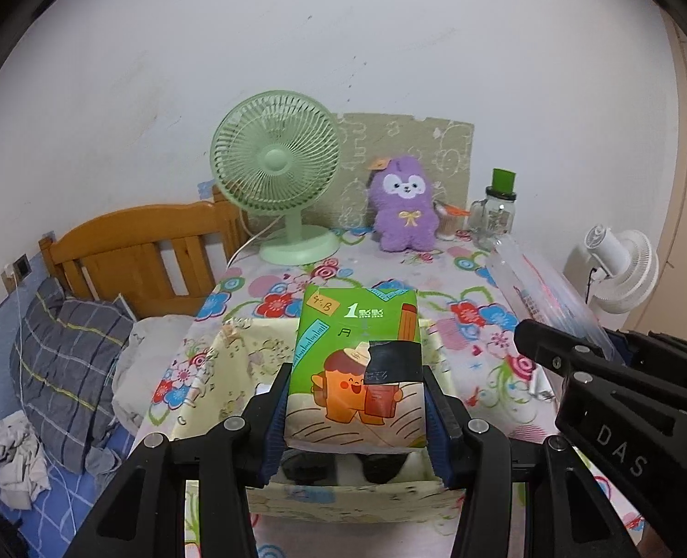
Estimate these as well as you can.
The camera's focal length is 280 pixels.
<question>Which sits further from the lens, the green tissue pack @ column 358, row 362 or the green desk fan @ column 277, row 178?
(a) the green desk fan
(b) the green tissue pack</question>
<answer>a</answer>
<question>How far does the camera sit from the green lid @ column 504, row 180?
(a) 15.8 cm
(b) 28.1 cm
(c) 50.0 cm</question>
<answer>c</answer>
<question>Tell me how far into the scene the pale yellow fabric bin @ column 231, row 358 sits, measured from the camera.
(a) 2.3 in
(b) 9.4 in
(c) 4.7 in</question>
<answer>b</answer>
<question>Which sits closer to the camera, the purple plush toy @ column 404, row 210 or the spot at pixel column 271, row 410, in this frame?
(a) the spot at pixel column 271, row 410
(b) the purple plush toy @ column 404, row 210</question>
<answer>a</answer>
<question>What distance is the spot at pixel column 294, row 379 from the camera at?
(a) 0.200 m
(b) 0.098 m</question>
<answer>b</answer>
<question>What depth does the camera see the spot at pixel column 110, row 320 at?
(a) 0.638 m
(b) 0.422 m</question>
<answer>a</answer>
